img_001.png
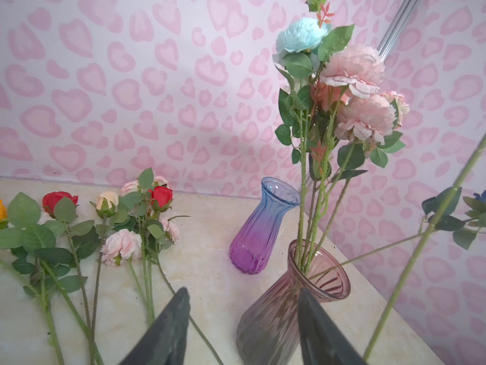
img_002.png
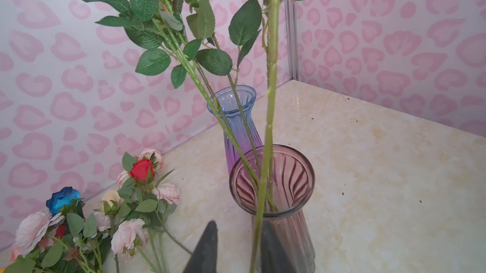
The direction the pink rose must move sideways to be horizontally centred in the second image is right.
